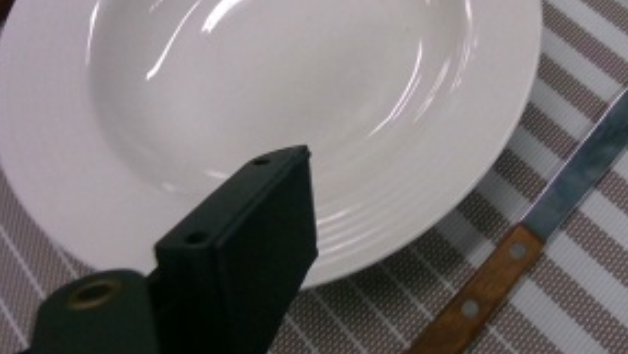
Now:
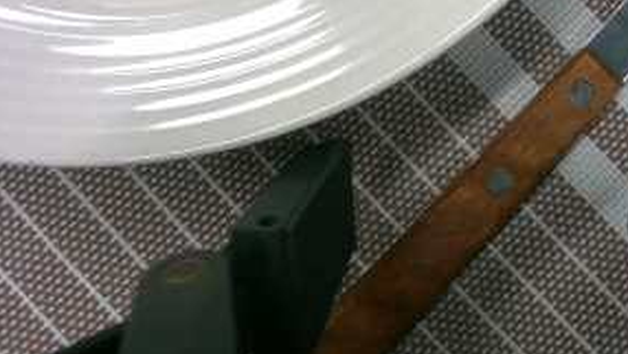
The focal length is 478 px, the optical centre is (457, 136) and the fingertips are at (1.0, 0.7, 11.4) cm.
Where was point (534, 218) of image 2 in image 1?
[497, 336]
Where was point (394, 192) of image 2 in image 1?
[404, 320]
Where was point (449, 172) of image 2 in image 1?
[439, 306]
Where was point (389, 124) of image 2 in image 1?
[401, 275]
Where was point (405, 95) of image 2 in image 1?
[411, 256]
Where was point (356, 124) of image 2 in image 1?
[381, 275]
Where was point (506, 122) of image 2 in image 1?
[474, 271]
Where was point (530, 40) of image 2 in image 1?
[488, 218]
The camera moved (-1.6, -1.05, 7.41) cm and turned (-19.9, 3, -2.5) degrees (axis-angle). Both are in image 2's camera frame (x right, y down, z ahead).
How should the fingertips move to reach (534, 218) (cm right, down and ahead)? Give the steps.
Same point in image 1: (497, 336)
Lens distortion: small
Corrected for the turn = (497, 336) rotated by (19.9, -3, 2.5) degrees = (465, 160)
Parallax in x = 465 − 534 = -69 px
Pixels from centre = 465 − 457 = 8 px
Depth = (focal length × move right − pixels from centre × move ahead) / parallax = (478 × (-1.6) − 8 × 7.41) / (-69) = (-764.8 − 59.28) / (-69) = -824.08 / (-69) = 11.9 cm
Right of the camera = (x − centre x) × depth / focal length = (534 − 457) × 11.9 / 478 = 1.9 cm
Down from the camera = (y − centre y) × depth / focal length = (218 − 136) × 11.9 / 478 = 2.0 cm
Offset = (right, down, depth) − fingertips = (1.9, 2.0, 11.9) − (1.0, 0.7, 11.4) = (0.9, 1.3, 0.5) cm
Would closing now pinch that exact spot? maybe
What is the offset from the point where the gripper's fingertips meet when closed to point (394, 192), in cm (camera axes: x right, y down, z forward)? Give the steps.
Same point in image 1: (404, 320)
Lens distortion: small
Corrected for the turn = (404, 320) rotated by (19.9, -3, 2.5) degrees = (379, 143)
Parallax in y = 143 − 192 = -49 px
Pixels from centre = 143 − 136 = 7 px
Depth = (focal length × move down − pixels from centre × move ahead) / parallax = (478 × (-1.05) − 7 × 7.41) / (-49) = (-501.9 − 51.87) / (-49) = -553.77 / (-49) = 11.3 cm
Right of the camera = (x − centre x) × depth / focal length = (394 − 457) × 11.3 / 478 = -1.5 cm
Down from the camera = (y − centre y) × depth / focal length = (192 − 136) × 11.3 / 478 = 1.3 cm
Offset = (right, down, depth) − fingertips = (-1.5, 1.3, 11.3) − (1.0, 0.7, 11.4) = (-2.5, 0.6, -0.1) cm
Would closing now pinch that exact spot? maybe
